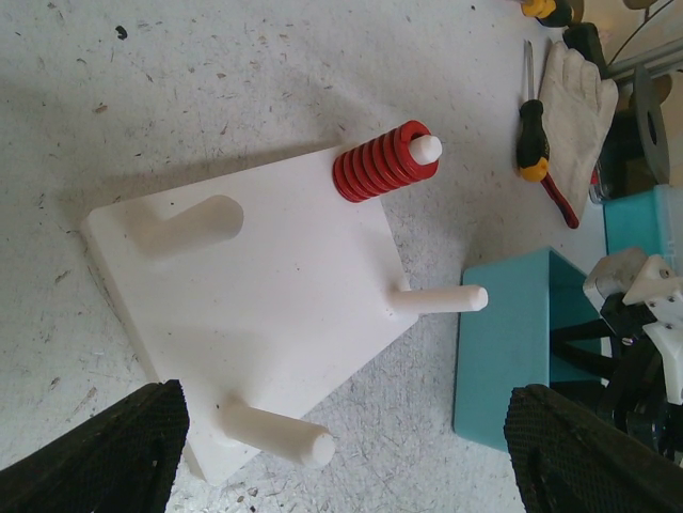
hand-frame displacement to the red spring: 13 mm to the right / 24 mm up / 139 mm forward
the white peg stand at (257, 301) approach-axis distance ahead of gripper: 92 mm
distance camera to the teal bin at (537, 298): 276 mm
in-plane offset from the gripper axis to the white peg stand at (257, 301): 43 mm to the left / 27 mm down
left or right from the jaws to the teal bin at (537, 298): right
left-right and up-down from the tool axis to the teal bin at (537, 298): 123 mm to the right / 70 mm down
